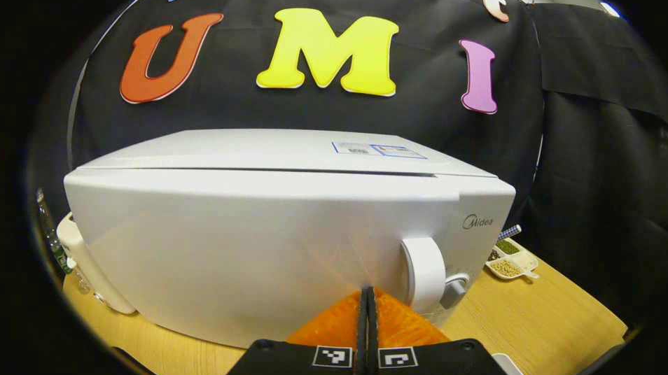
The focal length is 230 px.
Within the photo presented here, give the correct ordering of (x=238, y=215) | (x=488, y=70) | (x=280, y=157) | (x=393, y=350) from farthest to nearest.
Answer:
1. (x=488, y=70)
2. (x=280, y=157)
3. (x=238, y=215)
4. (x=393, y=350)

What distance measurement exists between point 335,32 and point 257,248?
630mm

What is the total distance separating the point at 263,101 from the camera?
0.50 meters

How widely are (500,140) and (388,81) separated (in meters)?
0.46

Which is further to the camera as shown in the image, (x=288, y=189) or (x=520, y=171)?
(x=520, y=171)

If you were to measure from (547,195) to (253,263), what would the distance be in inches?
41.21

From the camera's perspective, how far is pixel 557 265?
526 millimetres

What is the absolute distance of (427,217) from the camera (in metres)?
0.13

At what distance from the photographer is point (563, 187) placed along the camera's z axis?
0.54m

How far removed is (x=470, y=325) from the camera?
23.4 centimetres

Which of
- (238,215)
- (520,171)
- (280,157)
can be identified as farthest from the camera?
(520,171)

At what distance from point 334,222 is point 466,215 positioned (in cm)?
9.1

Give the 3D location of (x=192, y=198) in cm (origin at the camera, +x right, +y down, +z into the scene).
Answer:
(-7.8, 0.6, 10.6)

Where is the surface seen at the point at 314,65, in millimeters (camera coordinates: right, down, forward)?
(-64, -354, 498)

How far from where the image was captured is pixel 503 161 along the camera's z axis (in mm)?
640

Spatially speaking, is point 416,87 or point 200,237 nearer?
point 200,237

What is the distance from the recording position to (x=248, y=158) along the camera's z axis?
0.488 ft

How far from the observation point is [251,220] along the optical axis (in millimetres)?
113

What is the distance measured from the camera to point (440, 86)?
535 millimetres

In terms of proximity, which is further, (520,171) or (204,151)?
(520,171)

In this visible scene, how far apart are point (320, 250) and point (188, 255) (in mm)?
90

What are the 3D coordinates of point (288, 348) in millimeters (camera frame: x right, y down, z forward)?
(-22, 72, 67)

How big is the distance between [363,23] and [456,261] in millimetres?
687
